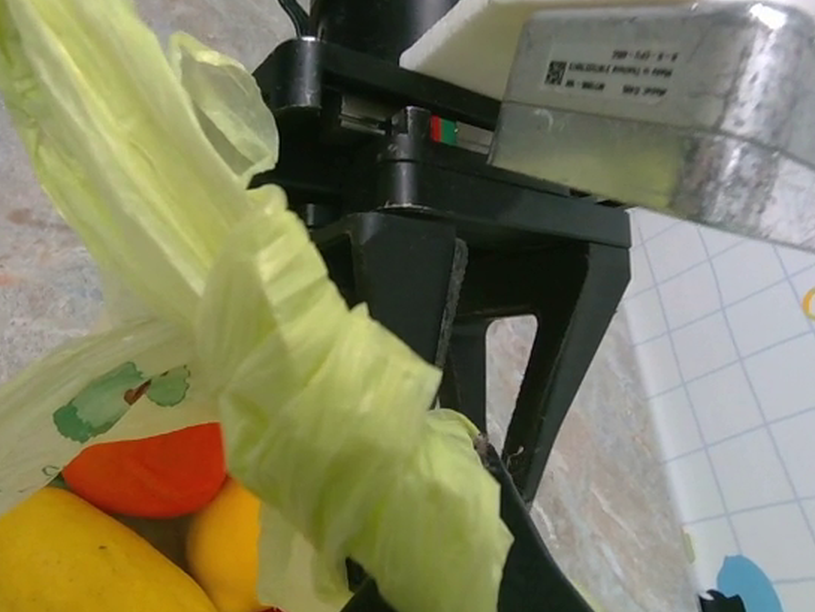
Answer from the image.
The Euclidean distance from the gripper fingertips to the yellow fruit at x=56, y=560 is 8 inches.
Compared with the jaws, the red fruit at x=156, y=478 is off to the left.
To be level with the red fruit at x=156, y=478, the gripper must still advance 5 inches.
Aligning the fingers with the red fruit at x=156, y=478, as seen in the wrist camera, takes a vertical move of 5 inches down.
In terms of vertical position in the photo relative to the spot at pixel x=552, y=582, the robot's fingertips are further up.
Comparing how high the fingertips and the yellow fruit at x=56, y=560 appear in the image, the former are higher.
